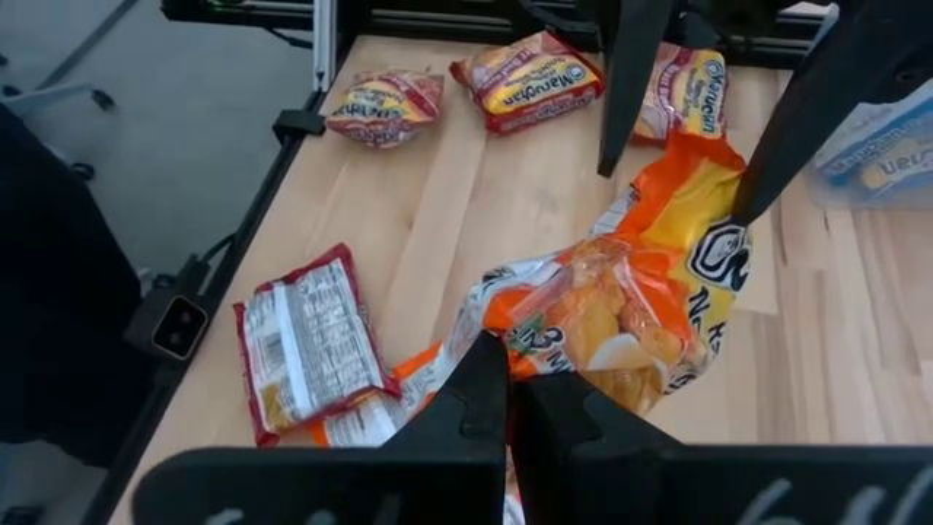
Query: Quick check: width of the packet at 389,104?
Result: 3.8 inches.
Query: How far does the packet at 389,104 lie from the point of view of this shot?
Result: 18.4 inches.
